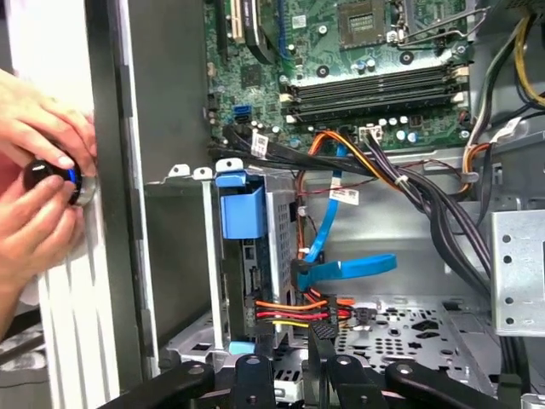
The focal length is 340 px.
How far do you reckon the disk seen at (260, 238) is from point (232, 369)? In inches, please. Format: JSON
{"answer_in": 3.9}

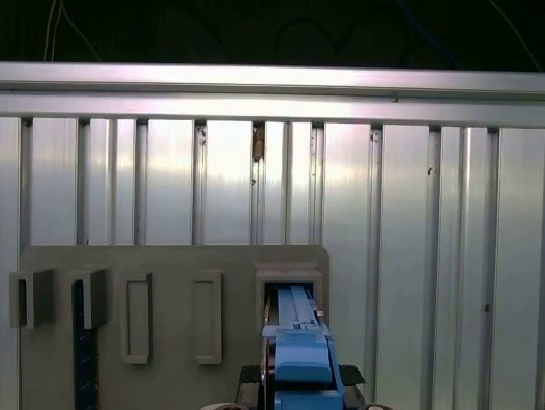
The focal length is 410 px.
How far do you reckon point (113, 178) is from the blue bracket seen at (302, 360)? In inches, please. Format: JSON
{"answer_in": 8.2}

